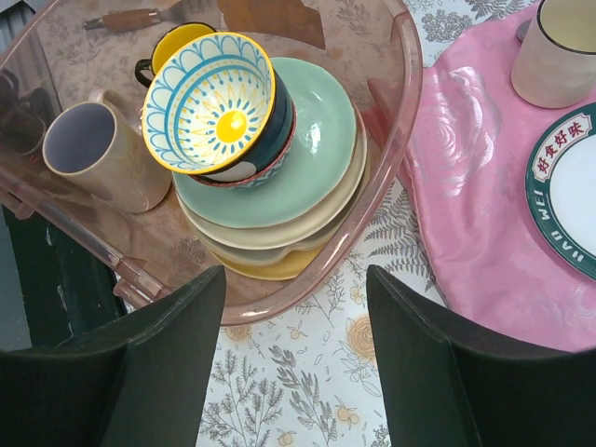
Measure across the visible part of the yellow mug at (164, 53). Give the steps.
True size ≈ 10.6 cm
Edge pixels: (136, 77), (202, 23)
Size in the image = sqrt((202 - 136)^2 + (77 - 23)^2) = 85 px
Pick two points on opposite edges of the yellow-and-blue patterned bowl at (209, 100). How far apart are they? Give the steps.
True size ≈ 11.9 cm
Edge pixels: (159, 161), (259, 47)
Size in the image = sqrt((259 - 159)^2 + (161 - 47)^2) = 152 px
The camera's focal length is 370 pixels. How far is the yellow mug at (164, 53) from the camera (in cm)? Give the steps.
Depth = focal length * true size / size in the image = 370 * 10.6 / 85 = 46.1 cm
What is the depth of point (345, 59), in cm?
42.1
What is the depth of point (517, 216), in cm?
36.3
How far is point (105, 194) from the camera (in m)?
0.401
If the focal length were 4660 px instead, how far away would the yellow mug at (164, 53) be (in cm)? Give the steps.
Depth = focal length * true size / size in the image = 4660 * 10.6 / 85 = 581.1 cm
